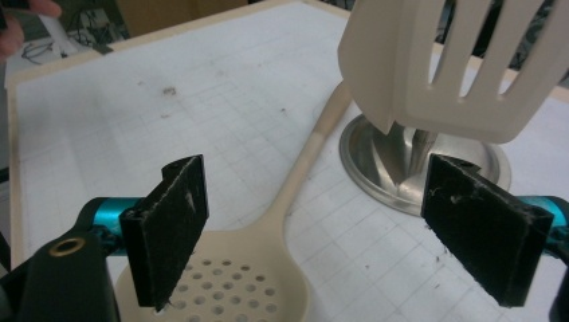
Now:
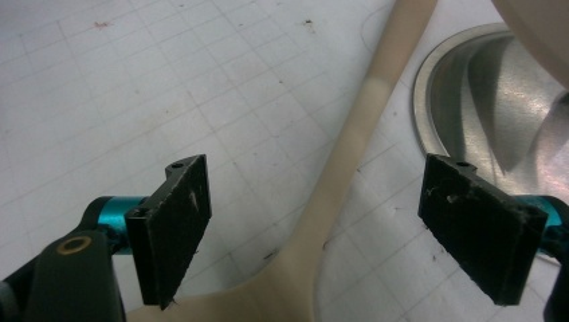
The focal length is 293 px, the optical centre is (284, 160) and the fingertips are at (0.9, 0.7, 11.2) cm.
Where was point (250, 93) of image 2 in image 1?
[250, 146]
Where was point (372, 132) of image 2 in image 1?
[315, 159]
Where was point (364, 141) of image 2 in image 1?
[308, 163]
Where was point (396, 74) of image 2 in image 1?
[328, 130]
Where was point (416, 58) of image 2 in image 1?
[343, 125]
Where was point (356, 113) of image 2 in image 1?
[305, 149]
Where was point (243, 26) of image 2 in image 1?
[246, 114]
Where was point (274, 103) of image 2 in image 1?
[263, 150]
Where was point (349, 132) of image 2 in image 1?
[301, 158]
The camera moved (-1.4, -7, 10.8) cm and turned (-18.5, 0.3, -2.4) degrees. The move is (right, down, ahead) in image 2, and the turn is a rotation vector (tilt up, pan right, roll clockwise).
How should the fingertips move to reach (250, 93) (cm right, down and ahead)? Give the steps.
Match in image 1: (250, 146)
Lens distortion: small
With the camera's turn undone = (250, 146) rotated by (18.5, -0.3, 2.4) degrees = (249, 45)
Disparity in y = 45 - 93 = -48 px
Pixels from centre = 45 - 160 = -115 px
Depth = (focal length * move down - pixels from centre * move ahead) / disparity = (293 * (-7) - (-115) * 10.8) / (-48) = (-2051 - (-1242)) / (-48) = -809 / (-48) = 16.9 cm
Right of the camera = (x - centre x) * depth / focal length = (250 - 284) * 16.9 / 293 = -2.0 cm
Down from the camera = (y - centre y) * depth / focal length = (93 - 160) * 16.9 / 293 = -3.9 cm
Offset = (right, down, depth) - fingertips = (-2.0, -3.9, 16.9) - (0.9, 0.7, 11.2) = (-2.9, -4.6, 5.7) cm
If I closed now, would that point be between the fingertips? no
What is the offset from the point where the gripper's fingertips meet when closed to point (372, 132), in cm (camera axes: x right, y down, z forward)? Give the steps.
Match in image 1: (315, 159)
Lens distortion: small
With the camera's turn undone = (315, 159) rotated by (18.5, -0.3, 2.4) degrees = (317, 62)
Disparity in y = 62 - 132 = -70 px
Pixels from centre = 62 - 160 = -98 px
Depth = (focal length * move down - pixels from centre * move ahead) / disparity = (293 * (-7) - (-98) * 10.8) / (-70) = (-2051 - (-1058.4)) / (-70) = -992.6 / (-70) = 14.2 cm
Right of the camera = (x - centre x) * depth / focal length = (372 - 284) * 14.2 / 293 = 4.3 cm
Down from the camera = (y - centre y) * depth / focal length = (132 - 160) * 14.2 / 293 = -1.4 cm
Offset = (right, down, depth) - fingertips = (4.3, -1.4, 14.2) - (0.9, 0.7, 11.2) = (3.4, -2.1, 3.0) cm
If I closed now, would that point be between the fingertips? no
